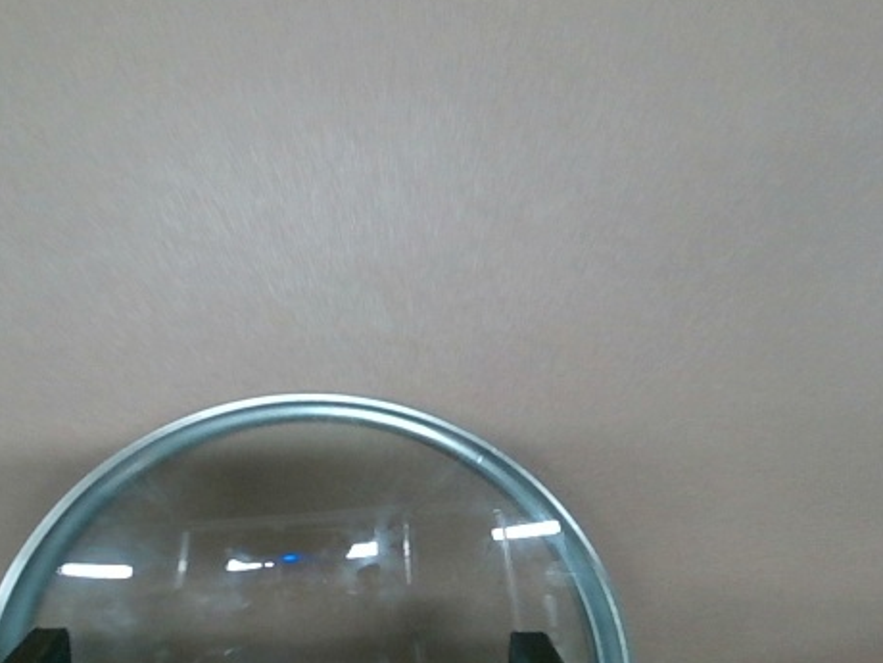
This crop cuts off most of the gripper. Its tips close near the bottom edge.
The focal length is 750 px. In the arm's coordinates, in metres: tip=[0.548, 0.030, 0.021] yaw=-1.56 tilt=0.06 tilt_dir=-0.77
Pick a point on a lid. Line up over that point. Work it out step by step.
Lid: at (302, 539)
Spot straight below the gripper: (293, 645)
Gap right in the picture ≈ 0.002 m
Gap up in the picture ≈ 0.015 m
Picture right, in the arm's axes = (cos(yaw), sin(yaw)) = (cos(-1.56), sin(-1.56)) = (0.011, -1.000)
Picture up, in the arm's axes = (-sin(yaw), cos(yaw)) = (1.000, 0.011)
Move = gap right × picture right + gap up × picture up = 0.002 × (0.011, -1.000) + 0.015 × (1.000, 0.011) = (0.015, -0.002) m
New position = tip + move = (0.548, 0.030) + (0.015, -0.002) = (0.563, 0.028) m
Distance to move = √(0.015² + (-0.002)²) = 0.015 m
Lined up before the move (within 0.02 m)? 0.015 < 0.02, so yes
